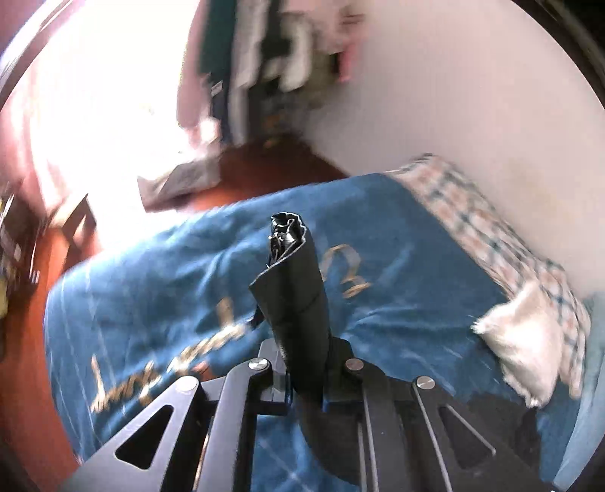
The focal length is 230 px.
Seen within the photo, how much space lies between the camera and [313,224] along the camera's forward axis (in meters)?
0.383

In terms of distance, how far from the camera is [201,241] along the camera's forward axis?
306 mm

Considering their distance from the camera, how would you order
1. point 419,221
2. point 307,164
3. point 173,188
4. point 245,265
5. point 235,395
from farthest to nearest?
point 307,164 → point 173,188 → point 419,221 → point 245,265 → point 235,395

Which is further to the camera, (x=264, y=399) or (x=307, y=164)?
(x=307, y=164)

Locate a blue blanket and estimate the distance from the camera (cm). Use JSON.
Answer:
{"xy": [397, 242], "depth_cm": 41.5}

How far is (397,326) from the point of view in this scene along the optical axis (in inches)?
12.13

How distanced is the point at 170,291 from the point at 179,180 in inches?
45.25

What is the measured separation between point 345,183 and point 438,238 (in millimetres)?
241

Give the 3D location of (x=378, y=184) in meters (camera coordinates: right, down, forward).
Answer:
(0.175, -0.178, 0.517)

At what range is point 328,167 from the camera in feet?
5.525

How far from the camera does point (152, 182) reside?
1.035 meters

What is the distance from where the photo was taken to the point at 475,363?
0.287 metres

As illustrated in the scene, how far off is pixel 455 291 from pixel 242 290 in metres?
0.378

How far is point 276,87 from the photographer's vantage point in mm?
939

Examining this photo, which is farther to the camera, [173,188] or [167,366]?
[173,188]

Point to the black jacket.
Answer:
(299, 295)

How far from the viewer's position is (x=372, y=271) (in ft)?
1.183

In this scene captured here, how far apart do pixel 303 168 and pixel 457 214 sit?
4.097 feet

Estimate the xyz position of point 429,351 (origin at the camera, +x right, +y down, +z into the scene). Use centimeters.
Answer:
(18.6, 13.8, 29.0)
